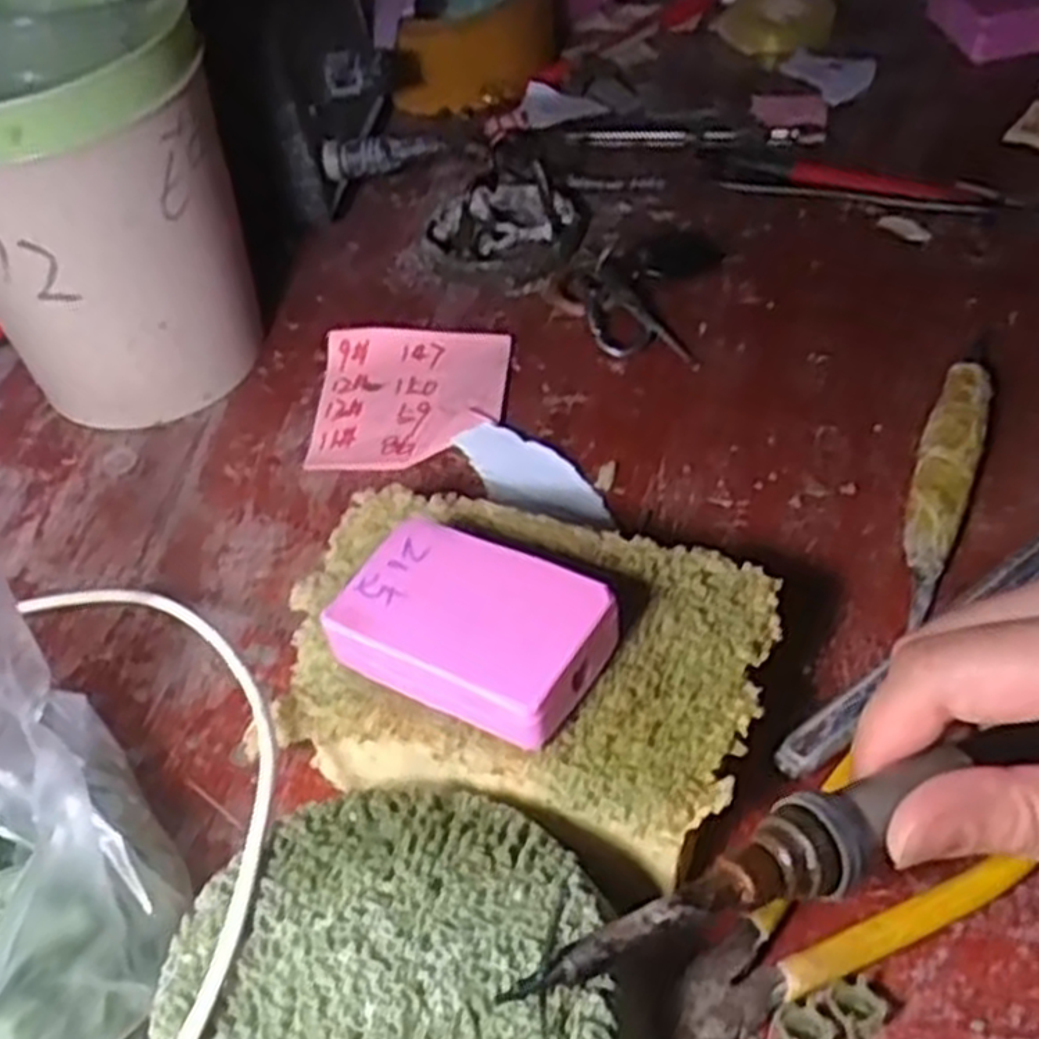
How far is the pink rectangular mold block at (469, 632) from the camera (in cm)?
28.3
